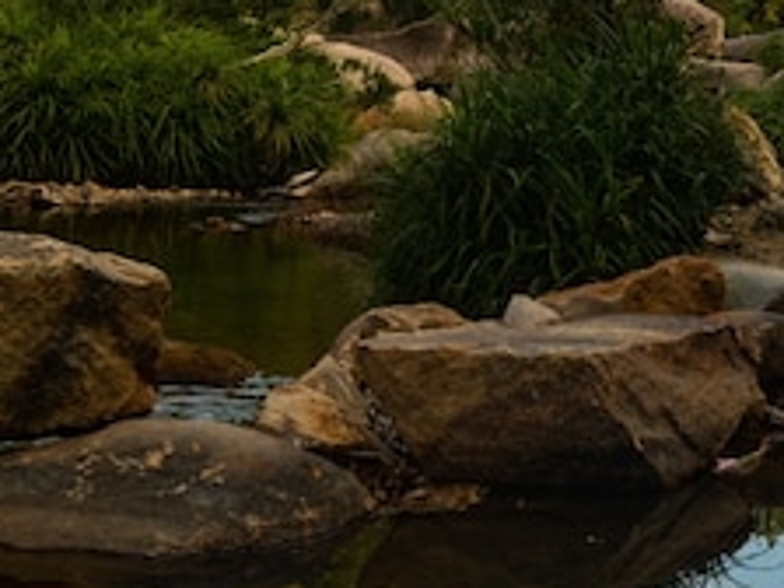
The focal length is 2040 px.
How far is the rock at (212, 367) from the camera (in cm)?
739.1
